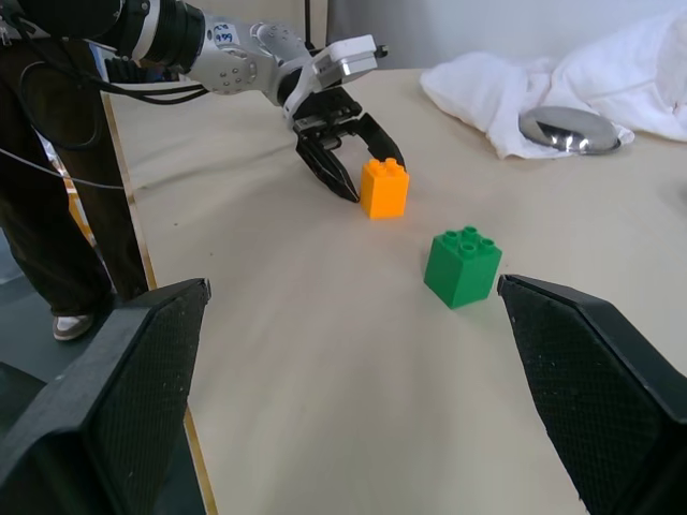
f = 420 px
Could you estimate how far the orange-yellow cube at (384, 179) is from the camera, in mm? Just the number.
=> 347
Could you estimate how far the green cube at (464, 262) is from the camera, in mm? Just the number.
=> 259
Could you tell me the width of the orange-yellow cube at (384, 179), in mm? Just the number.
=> 40
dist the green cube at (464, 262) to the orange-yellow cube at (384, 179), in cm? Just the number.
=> 11.7
